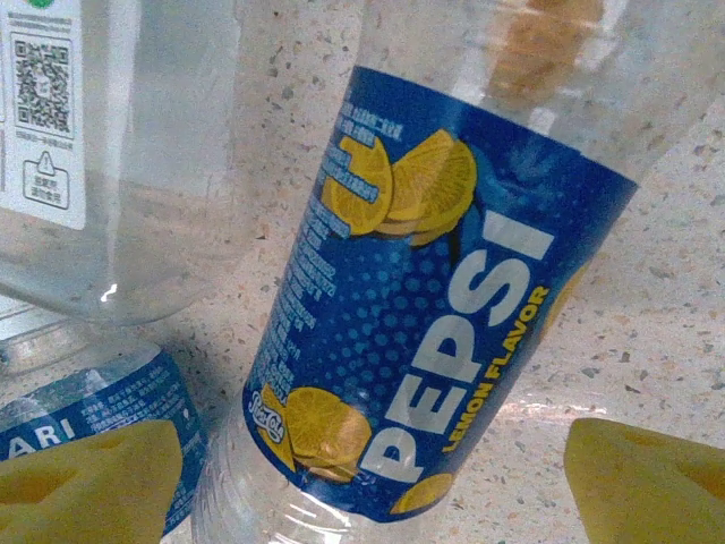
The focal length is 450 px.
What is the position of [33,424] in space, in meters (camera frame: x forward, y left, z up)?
(0.116, 0.088, -0.039)

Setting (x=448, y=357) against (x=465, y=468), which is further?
(x=465, y=468)

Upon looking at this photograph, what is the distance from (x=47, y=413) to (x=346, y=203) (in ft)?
0.346

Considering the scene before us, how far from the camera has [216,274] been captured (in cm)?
15.0

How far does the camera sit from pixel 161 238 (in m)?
0.103

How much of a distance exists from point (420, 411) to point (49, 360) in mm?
110

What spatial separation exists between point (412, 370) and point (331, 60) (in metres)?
0.090

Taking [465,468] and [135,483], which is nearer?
[135,483]

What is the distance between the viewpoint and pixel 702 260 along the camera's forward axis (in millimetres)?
111

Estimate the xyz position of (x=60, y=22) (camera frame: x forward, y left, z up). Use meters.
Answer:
(0.083, 0.057, 0.048)

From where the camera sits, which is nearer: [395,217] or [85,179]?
[395,217]

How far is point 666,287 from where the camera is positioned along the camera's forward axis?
0.115 meters

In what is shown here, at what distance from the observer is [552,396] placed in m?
0.131

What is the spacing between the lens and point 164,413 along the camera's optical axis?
133mm

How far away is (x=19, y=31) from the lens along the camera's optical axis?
0.282 feet

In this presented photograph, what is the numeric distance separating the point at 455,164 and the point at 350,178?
0.018m

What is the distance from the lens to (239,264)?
14.7cm
